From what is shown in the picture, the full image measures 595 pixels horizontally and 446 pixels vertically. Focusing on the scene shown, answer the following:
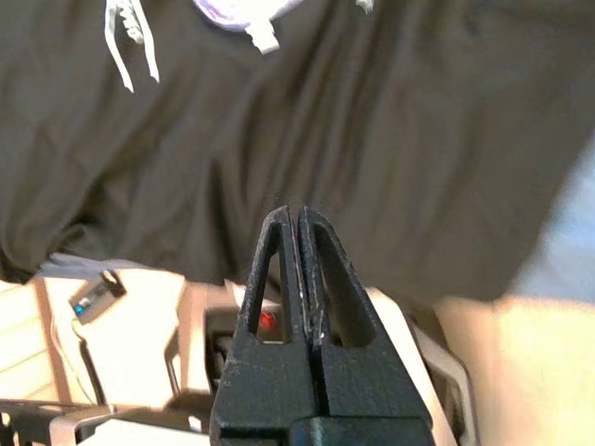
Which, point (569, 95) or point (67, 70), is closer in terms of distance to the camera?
point (569, 95)

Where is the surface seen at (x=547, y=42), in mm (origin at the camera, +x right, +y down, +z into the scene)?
(109, -79, 185)

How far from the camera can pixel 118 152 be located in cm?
30.6

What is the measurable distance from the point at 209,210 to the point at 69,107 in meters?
0.153

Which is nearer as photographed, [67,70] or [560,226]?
[560,226]

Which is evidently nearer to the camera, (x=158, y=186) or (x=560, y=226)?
(x=560, y=226)

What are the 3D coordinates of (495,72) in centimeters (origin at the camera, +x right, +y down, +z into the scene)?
(9.2, -7.1, 19.7)

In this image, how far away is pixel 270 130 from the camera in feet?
0.845

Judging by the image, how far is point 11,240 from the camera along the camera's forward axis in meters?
0.403

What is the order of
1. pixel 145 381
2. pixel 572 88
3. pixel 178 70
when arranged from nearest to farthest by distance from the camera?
pixel 572 88
pixel 178 70
pixel 145 381

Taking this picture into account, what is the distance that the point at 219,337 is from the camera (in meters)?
0.807

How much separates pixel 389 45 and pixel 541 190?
0.104m

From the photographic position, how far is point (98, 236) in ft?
1.125

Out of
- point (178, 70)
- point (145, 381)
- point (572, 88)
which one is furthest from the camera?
point (145, 381)

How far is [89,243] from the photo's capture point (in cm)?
35.3

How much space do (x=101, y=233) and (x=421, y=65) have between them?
0.283 m

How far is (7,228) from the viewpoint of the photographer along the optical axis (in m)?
0.396

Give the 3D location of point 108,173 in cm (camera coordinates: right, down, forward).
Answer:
(-15.4, -4.1, 31.6)

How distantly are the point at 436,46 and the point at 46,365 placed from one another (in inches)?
63.68

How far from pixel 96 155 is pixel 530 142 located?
0.297 m

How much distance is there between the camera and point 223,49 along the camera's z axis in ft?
0.837

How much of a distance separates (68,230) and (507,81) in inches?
14.08

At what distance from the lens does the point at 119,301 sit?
1267mm
